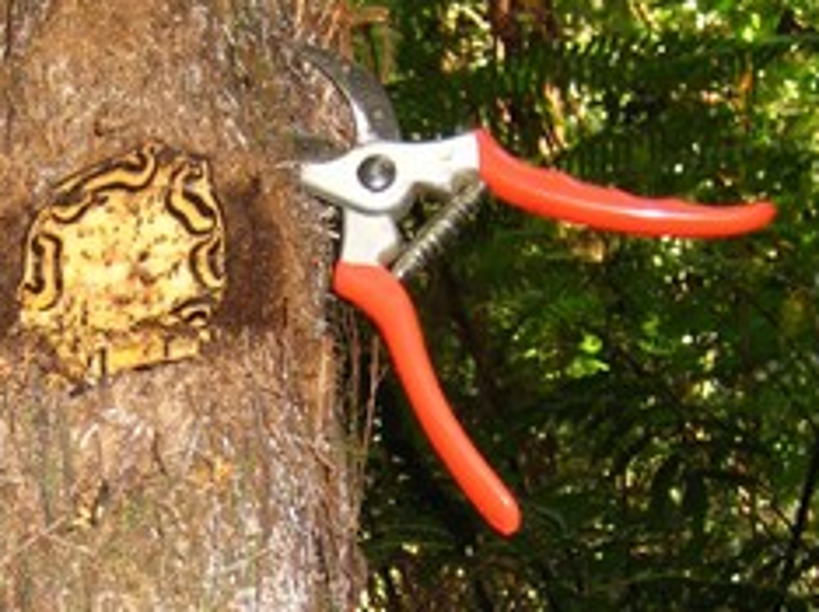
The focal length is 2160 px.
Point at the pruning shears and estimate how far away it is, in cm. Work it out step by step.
Position in the image: (460, 190)
Edge pixels: (302, 54), (736, 236)
Span in pixels = √((736 − 302)² + (236 − 54)²) = 471 px
Real span ≈ 19.7 cm
Depth = focal length × real span / span in pixels = 2160 × 19.7 / 471 = 90.3 cm
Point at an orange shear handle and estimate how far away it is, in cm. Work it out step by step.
Position in the image: (610, 201)
Edge pixels: (481, 173), (757, 229)
Span in pixels = √((757 − 481)² + (229 − 173)²) = 282 px
Real span ≈ 12.2 cm
Depth = focal length × real span / span in pixels = 2160 × 12.2 / 282 = 93.4 cm
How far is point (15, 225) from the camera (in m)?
0.785
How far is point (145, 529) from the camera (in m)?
0.758
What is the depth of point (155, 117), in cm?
79.2
